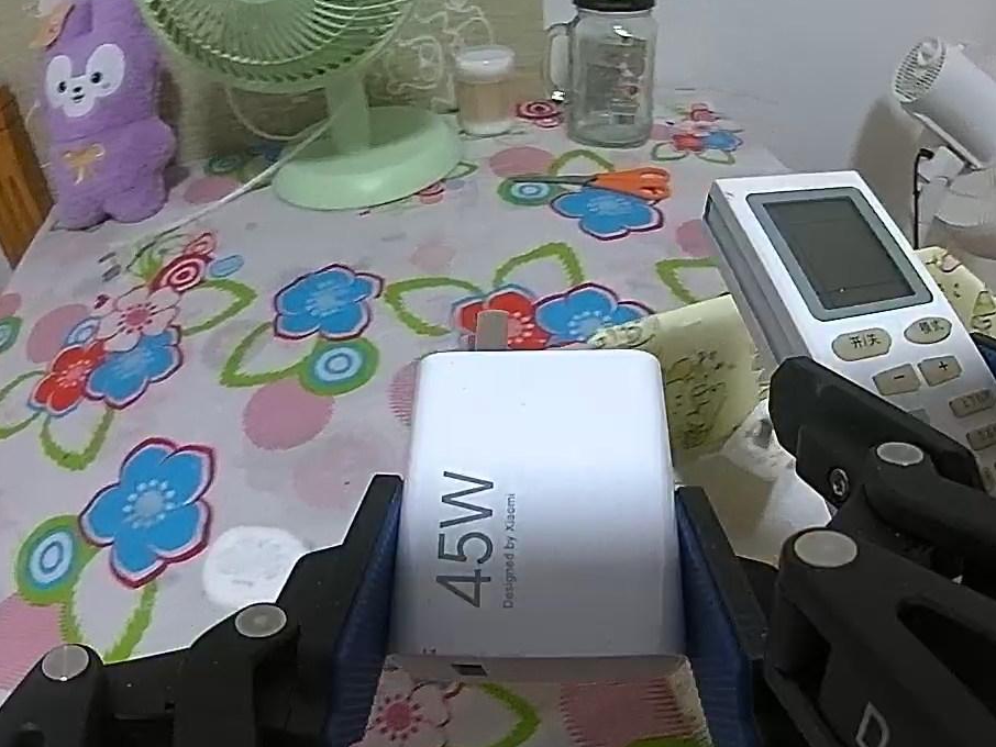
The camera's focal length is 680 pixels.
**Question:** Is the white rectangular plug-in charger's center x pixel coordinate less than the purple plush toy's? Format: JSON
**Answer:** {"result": "no"}

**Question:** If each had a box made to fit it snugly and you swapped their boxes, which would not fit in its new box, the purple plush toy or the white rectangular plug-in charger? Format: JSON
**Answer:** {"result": "the purple plush toy"}

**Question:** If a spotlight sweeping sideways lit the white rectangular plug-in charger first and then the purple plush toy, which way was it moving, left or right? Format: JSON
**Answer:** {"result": "left"}

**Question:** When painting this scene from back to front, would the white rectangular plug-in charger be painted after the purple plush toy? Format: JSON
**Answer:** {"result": "yes"}

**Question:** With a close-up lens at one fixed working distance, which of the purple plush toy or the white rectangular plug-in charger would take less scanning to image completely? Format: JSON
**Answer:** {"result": "the white rectangular plug-in charger"}

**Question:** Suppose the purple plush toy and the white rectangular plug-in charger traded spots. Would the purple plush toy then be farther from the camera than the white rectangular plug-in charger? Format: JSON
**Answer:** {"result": "no"}

